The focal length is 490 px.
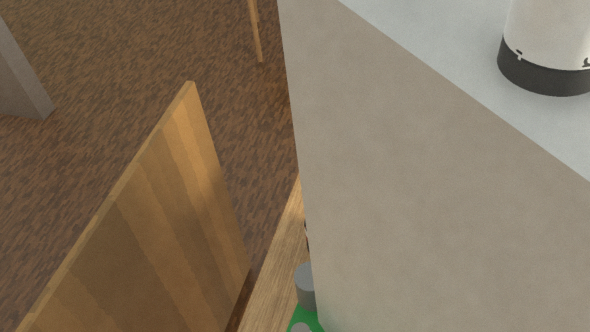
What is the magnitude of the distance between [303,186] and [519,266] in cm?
33.9

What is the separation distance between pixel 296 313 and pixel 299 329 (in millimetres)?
160

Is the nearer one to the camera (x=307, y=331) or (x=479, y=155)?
(x=479, y=155)

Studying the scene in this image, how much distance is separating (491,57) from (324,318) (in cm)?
65.0

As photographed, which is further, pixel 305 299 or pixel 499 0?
pixel 305 299

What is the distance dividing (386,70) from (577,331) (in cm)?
18.6

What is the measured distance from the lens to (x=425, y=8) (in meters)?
0.32

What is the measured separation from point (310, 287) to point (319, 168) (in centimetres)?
39.8

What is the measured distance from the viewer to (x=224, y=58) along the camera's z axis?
2.60 m

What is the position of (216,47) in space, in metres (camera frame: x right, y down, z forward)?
(-0.424, -0.645, 2.681)

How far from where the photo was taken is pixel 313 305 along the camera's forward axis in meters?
0.89

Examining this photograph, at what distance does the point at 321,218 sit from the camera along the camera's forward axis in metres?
0.59

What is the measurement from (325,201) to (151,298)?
0.71m

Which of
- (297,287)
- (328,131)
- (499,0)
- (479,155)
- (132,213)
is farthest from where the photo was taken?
(132,213)

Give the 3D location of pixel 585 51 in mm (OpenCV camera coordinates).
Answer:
(136, -54, 232)

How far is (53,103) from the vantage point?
8.144ft

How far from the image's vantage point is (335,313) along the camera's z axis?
2.470ft

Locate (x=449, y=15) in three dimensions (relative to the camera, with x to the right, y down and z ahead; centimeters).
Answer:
(9.7, -9.5, 31.1)

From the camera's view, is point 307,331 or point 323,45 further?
point 307,331

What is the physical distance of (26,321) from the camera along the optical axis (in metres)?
0.77

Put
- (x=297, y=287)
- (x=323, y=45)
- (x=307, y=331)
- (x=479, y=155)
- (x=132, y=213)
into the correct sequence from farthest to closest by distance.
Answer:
1. (x=132, y=213)
2. (x=297, y=287)
3. (x=307, y=331)
4. (x=323, y=45)
5. (x=479, y=155)

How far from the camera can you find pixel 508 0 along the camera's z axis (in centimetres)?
31.6

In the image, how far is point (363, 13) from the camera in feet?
1.05
